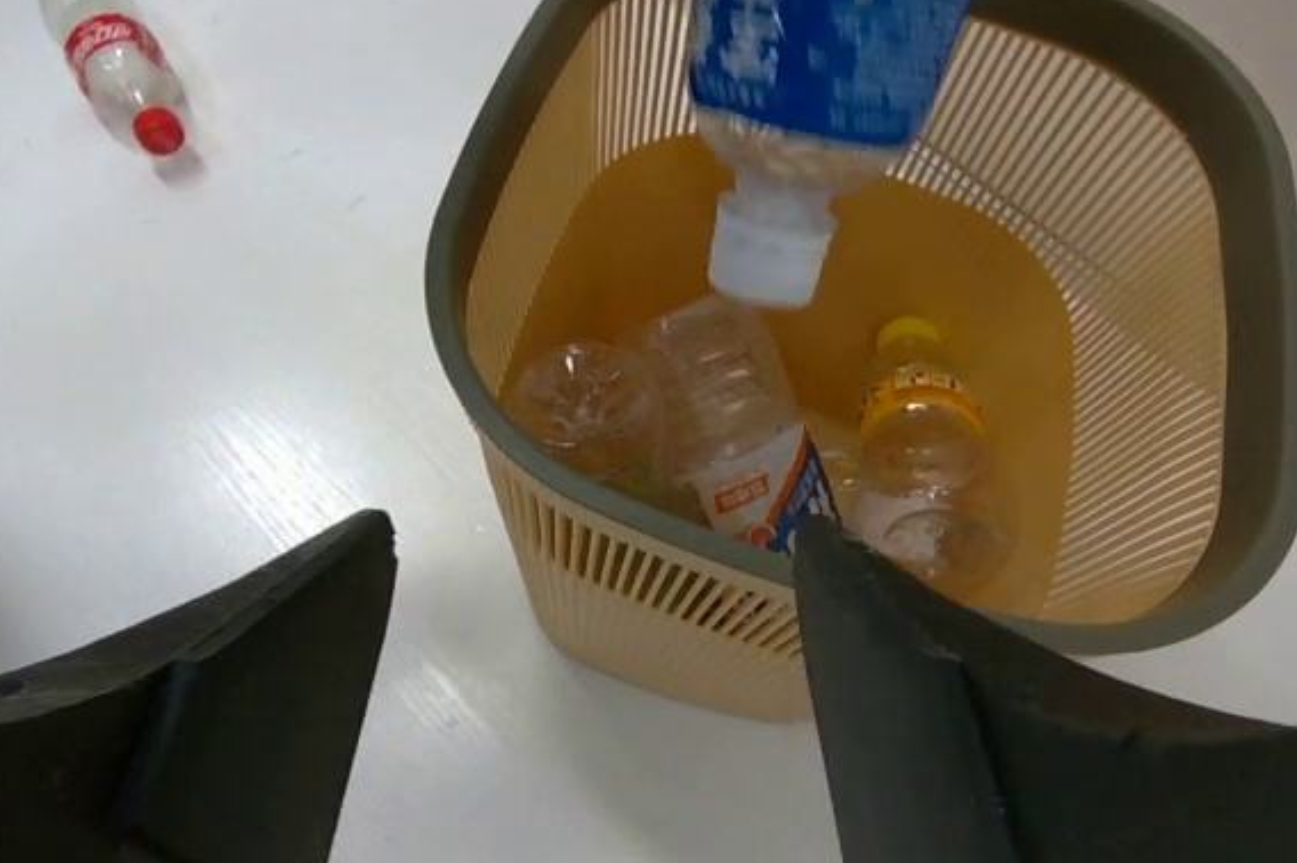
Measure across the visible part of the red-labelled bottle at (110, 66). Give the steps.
True span: about 6.2 cm
Edge pixels: (78, 85), (159, 39)
Span in pixels = sqrt((159 - 78)^2 + (85 - 39)^2) = 93 px
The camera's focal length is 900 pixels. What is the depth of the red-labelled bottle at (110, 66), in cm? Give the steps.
Distance from the camera = focal length * true span / span in pixels = 900 * 6.2 / 93 = 60.0 cm
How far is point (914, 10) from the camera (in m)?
0.203
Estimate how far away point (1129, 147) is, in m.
0.334
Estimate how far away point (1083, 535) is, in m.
0.325
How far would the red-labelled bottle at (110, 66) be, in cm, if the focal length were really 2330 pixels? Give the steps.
Distance from the camera = focal length * true span / span in pixels = 2330 * 6.2 / 93 = 155.3 cm
